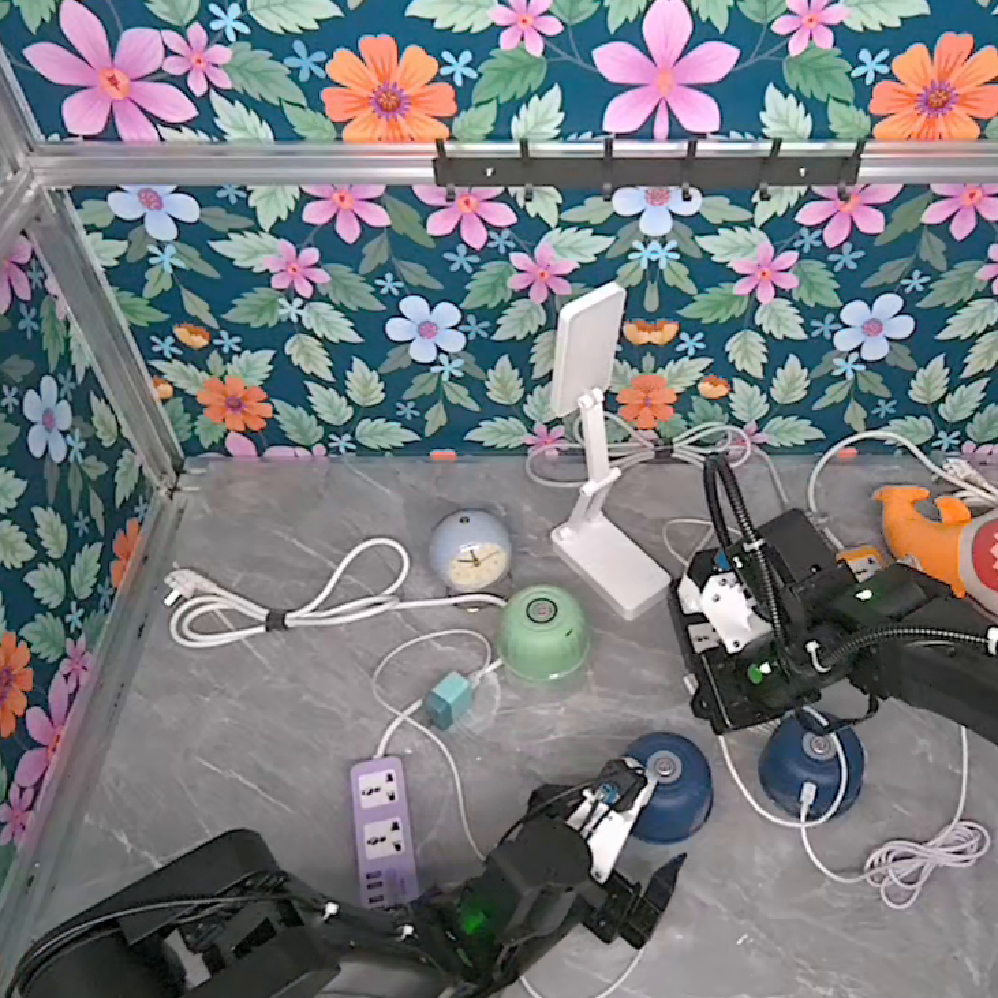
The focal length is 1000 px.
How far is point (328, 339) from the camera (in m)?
1.124
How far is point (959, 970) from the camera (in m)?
0.853
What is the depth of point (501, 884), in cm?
66.7
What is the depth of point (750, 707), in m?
0.786
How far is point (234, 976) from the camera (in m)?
0.501
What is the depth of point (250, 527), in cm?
117.7
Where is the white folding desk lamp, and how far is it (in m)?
(587, 333), 0.867 m
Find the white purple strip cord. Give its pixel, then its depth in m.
(369, 579), 1.116 m
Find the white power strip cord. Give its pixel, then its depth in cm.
(965, 479), 117.9 cm
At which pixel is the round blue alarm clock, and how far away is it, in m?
(470, 549), 1.041 m
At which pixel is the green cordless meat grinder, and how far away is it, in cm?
(544, 630), 94.4 cm
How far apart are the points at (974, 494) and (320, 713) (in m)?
0.770
